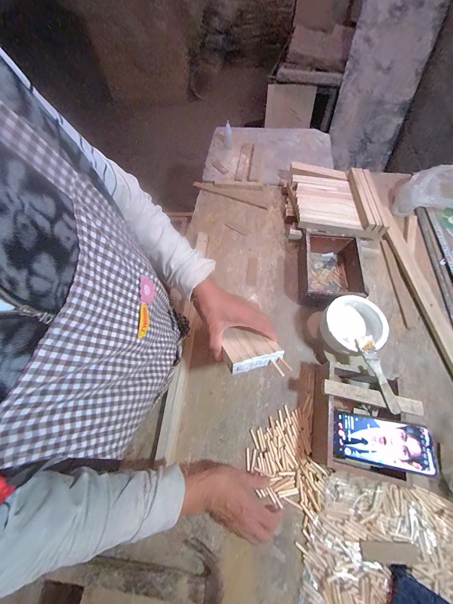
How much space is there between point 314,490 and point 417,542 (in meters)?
0.176

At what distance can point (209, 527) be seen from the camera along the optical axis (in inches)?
17.02

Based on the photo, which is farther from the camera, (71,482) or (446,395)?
(446,395)

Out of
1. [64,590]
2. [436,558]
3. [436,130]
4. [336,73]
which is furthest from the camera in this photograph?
[336,73]

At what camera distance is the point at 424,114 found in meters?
1.264

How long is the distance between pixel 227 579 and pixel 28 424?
1.511ft

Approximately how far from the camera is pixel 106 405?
25.5cm

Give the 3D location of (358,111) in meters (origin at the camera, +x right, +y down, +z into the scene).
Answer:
(0.853, -1.234, 1.501)

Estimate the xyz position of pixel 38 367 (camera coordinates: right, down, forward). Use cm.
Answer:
(-15.4, 5.3, 18.9)

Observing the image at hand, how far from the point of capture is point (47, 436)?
0.199 meters

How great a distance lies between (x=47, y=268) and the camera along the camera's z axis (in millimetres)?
191

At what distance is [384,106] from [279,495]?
202.9cm

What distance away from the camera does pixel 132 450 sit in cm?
49.2

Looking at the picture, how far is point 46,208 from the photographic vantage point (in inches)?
7.47

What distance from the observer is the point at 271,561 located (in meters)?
0.408

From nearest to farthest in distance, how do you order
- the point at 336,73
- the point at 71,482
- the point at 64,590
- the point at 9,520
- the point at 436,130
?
the point at 9,520 → the point at 71,482 → the point at 64,590 → the point at 436,130 → the point at 336,73

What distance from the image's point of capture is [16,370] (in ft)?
0.583

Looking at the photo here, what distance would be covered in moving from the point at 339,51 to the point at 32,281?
2199 millimetres

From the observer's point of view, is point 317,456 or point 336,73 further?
point 336,73

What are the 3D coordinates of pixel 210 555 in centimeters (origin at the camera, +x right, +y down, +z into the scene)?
(-2.8, 44.7, 40.9)

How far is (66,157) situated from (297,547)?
66.9 cm

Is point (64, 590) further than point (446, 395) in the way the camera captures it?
Yes

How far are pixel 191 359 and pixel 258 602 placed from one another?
0.428 metres
